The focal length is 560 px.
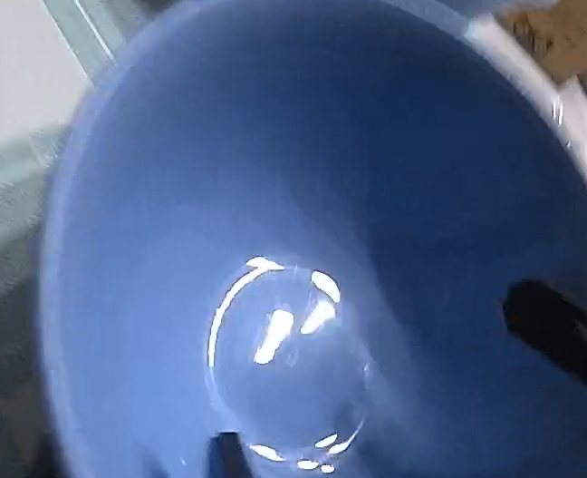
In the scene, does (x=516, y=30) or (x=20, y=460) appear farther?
(x=516, y=30)

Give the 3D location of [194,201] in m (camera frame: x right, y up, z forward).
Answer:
(-0.026, 0.010, 0.146)

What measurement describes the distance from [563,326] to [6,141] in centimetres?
18.6

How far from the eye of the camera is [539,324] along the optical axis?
0.478 feet

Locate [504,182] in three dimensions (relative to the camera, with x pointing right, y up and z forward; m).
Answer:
(0.069, 0.019, 0.170)

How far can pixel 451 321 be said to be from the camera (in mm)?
180

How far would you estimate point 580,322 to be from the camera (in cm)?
13.7

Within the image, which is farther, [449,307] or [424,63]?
[449,307]

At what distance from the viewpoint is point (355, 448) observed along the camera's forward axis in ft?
0.542

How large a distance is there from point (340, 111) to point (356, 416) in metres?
0.092

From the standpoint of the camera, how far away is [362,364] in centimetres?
17.7

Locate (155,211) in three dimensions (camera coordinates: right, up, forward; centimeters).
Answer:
(-3.3, 0.7, 13.1)

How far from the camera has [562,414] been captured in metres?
0.156

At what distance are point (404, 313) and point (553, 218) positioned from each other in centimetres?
6.0

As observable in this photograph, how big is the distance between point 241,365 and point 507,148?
10.6cm

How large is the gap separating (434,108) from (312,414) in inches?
3.88

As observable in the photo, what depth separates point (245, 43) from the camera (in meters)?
0.129

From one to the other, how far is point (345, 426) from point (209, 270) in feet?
0.213

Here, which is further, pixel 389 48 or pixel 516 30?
pixel 516 30

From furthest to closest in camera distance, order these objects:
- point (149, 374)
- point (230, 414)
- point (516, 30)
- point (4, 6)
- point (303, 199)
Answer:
point (516, 30), point (4, 6), point (303, 199), point (230, 414), point (149, 374)

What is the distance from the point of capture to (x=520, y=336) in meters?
0.150

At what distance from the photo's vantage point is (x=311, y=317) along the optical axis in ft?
0.571

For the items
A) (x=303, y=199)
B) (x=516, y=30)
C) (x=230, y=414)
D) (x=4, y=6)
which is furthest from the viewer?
(x=516, y=30)
